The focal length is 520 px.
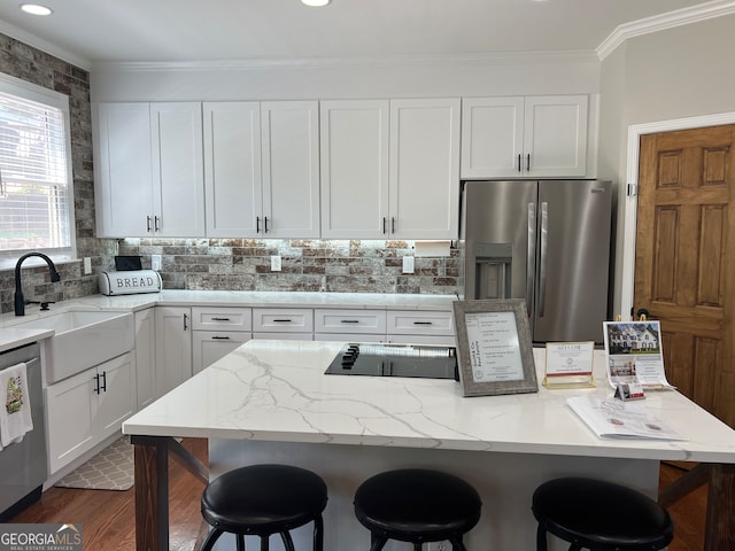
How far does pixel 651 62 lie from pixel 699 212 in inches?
37.3

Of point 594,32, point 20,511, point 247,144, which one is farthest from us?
point 247,144

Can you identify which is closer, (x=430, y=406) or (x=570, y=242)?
(x=430, y=406)

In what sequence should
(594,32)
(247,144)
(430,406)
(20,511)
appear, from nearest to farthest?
(430,406) → (20,511) → (594,32) → (247,144)

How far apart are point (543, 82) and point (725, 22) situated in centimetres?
108

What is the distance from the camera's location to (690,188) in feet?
9.86

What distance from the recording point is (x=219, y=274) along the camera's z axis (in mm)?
4281

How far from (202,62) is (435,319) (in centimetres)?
252

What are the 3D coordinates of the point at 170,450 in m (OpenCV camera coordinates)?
(-0.58, 0.51, 1.54)

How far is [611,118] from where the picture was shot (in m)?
3.41

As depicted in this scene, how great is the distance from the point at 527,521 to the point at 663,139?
96.6 inches

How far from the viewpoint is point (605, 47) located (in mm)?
3436

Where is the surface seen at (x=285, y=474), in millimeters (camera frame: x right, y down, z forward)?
(-255, 619, 1627)

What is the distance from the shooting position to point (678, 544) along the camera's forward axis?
7.77ft

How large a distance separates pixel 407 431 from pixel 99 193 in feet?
11.7

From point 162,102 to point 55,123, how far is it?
2.39ft

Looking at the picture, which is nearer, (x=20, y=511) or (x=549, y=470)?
(x=549, y=470)

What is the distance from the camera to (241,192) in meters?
3.92

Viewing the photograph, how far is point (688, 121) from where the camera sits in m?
2.99

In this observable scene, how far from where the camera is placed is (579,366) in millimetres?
1716

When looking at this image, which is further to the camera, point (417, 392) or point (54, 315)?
point (54, 315)

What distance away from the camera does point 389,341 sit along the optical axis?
364cm

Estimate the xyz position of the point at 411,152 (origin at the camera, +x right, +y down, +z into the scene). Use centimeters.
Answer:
(32, -89, 378)
